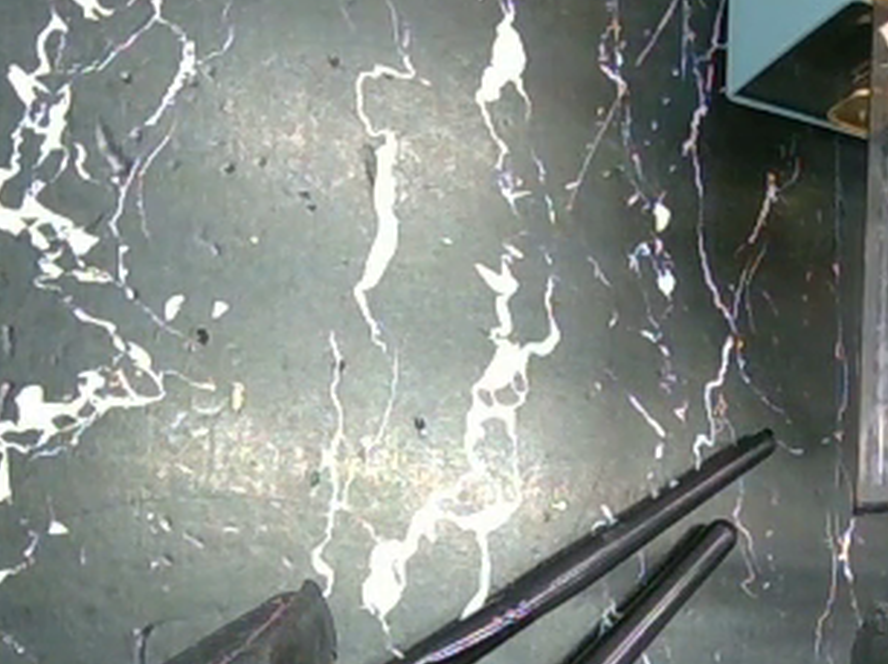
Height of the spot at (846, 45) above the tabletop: 5.6 cm
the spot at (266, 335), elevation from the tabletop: 0.0 cm
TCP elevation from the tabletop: 17.6 cm
